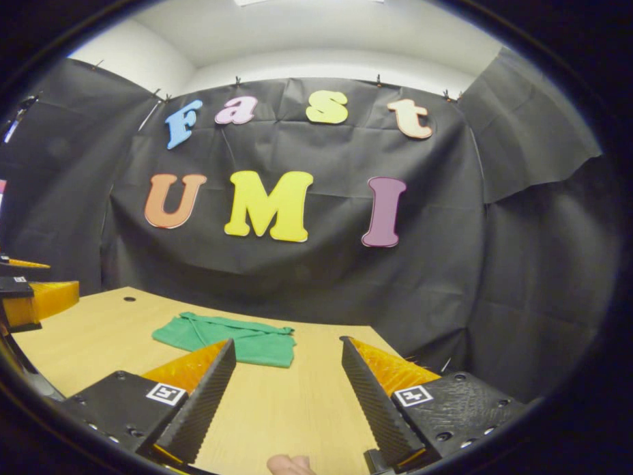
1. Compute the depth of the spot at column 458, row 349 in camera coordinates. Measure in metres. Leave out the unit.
0.652
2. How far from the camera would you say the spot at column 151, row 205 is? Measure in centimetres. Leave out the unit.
82.7
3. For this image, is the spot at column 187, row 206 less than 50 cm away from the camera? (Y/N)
N.
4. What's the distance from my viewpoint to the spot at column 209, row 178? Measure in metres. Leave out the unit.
0.883
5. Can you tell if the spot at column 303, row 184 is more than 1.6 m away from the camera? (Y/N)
N.
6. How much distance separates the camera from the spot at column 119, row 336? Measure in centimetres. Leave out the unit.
34.5
